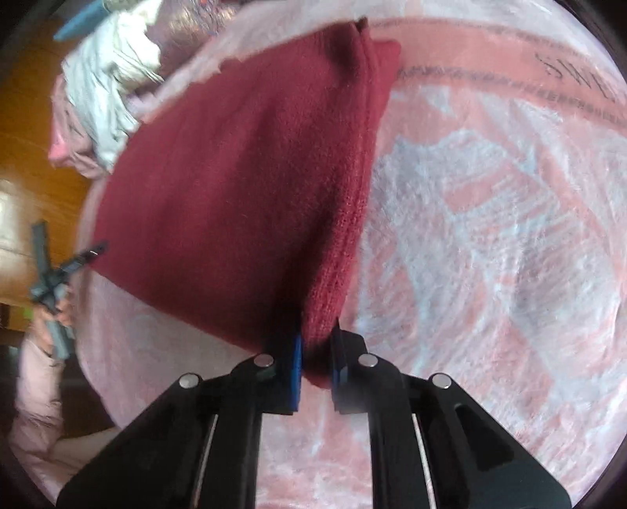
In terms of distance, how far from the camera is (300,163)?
0.483 feet

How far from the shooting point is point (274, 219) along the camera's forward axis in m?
0.150

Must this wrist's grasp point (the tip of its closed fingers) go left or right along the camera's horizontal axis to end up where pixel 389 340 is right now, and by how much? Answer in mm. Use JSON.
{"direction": "right", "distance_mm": 39}

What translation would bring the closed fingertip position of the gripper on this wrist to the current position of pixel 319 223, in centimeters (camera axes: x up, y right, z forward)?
(5.6, 0.1, 0.4)

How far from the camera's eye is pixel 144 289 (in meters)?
0.197

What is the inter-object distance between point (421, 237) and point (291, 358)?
3.66 inches

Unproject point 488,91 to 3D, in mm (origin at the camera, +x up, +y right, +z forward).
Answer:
(129, 135, 116)

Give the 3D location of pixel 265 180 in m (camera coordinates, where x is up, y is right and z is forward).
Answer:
(0.054, -0.034, 0.159)

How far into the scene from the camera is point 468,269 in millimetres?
111

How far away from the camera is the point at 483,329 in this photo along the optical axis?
102 millimetres

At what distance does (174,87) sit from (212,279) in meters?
0.499

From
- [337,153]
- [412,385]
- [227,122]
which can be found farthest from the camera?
[227,122]

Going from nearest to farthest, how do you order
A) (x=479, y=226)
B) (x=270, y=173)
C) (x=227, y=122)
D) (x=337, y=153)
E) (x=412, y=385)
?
(x=412, y=385) → (x=479, y=226) → (x=337, y=153) → (x=270, y=173) → (x=227, y=122)

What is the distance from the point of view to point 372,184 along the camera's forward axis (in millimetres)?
143

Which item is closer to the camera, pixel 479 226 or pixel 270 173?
pixel 479 226

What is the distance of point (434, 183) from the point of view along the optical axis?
0.414 feet

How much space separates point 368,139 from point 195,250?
14.9cm

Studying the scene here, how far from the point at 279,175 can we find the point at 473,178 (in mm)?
125

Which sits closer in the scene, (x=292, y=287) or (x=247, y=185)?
(x=292, y=287)

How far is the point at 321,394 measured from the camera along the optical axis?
12.6 cm

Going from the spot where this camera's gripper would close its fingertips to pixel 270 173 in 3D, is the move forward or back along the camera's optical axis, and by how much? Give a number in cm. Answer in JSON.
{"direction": "forward", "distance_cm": 2.9}

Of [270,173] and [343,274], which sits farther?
[270,173]

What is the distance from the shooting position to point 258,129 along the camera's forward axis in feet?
0.567

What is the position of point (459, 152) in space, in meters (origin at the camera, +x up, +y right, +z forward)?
(0.067, 0.091, 0.122)

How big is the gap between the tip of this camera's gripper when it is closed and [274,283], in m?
0.036

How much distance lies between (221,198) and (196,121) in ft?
0.454

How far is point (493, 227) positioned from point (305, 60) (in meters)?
0.210
